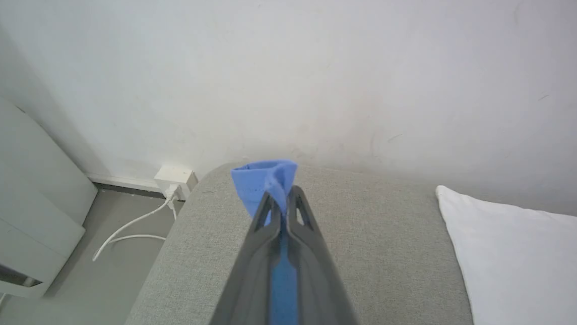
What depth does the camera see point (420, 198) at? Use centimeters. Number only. 38.3
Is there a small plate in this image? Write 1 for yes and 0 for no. 0
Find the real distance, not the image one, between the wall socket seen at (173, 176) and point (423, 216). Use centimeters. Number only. 59.9
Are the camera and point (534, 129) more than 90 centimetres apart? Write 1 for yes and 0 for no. 0
